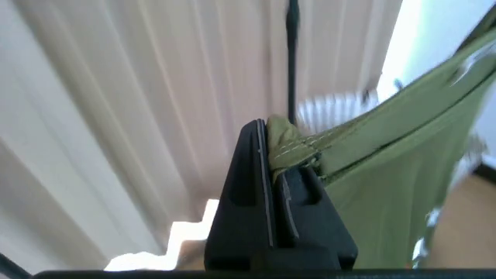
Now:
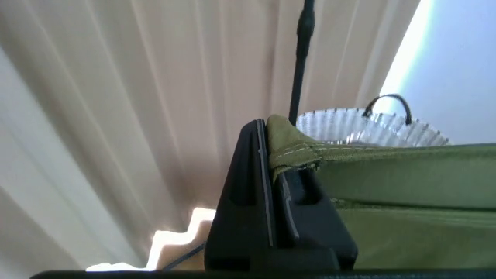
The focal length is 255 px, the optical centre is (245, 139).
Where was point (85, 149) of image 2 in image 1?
[107, 141]
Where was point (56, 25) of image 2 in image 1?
[80, 33]
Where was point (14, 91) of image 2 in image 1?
[50, 88]
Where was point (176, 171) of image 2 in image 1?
[188, 163]
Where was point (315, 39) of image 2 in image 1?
[308, 31]
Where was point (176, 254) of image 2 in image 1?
[193, 241]
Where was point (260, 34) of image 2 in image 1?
[255, 30]
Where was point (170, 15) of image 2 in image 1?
[173, 18]
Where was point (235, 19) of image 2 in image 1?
[232, 18]
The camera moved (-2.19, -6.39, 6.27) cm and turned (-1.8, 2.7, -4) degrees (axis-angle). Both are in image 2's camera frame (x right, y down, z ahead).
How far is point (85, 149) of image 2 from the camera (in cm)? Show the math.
Same point in image 1: (107, 141)
Lens distortion: small
With the camera's turn undone = (107, 141) rotated by (1.8, -2.7, 4) degrees = (91, 123)
Disparity in y = 123 - 149 = -26 px
Pixels from centre = 123 - 139 = -16 px
Depth = (focal length * move down - pixels from centre * move ahead) / disparity = (255 * (-6.39) - (-16) * 6.27) / (-26) = (-1629.45 - (-100.32)) / (-26) = -1529.13 / (-26) = 58.8 cm
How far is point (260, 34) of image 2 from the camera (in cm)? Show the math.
Same point in image 1: (255, 30)
Lens distortion: small
With the camera's turn undone = (255, 30) rotated by (1.8, -2.7, 4) degrees = (251, 21)
Disparity in y = 21 - 34 = -13 px
Pixels from centre = 21 - 139 = -118 px
Depth = (focal length * move down - pixels from centre * move ahead) / disparity = (255 * (-6.39) - (-118) * 6.27) / (-13) = (-1629.45 - (-739.86)) / (-13) = -889.59 / (-13) = 68.4 cm
